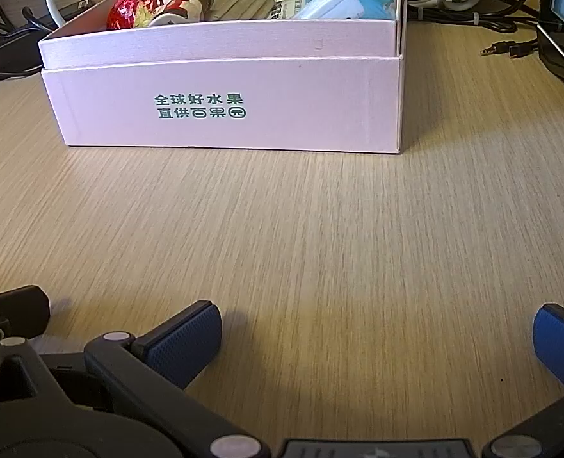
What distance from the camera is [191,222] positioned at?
0.20 metres

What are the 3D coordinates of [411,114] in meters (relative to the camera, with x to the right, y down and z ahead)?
(0.069, -0.062, 0.245)

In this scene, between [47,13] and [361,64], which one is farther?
[47,13]

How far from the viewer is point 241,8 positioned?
0.25 m

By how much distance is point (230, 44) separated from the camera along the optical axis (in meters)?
0.19

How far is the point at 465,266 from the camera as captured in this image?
0.540 ft

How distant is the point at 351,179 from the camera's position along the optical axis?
0.21 meters

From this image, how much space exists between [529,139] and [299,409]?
17.8cm

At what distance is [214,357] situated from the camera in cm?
14.3

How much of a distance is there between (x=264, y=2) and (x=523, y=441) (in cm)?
28.2

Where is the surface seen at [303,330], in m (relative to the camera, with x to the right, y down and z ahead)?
(0.007, 0.033, 0.155)

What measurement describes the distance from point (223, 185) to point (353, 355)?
0.343ft

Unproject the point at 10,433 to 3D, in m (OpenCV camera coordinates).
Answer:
(-0.041, 0.030, 0.058)

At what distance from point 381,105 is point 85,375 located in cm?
16.3

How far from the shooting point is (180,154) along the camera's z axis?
0.24 metres

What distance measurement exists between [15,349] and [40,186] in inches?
7.23

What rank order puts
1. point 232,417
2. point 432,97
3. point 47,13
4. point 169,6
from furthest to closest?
point 47,13
point 432,97
point 169,6
point 232,417

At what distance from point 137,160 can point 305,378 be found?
154 mm

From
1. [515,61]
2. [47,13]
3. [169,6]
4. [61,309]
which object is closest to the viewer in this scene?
[61,309]

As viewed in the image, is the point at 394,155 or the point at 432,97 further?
the point at 432,97

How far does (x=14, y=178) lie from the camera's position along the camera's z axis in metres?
0.25

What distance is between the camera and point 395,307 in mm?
156

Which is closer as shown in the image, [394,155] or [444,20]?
[394,155]
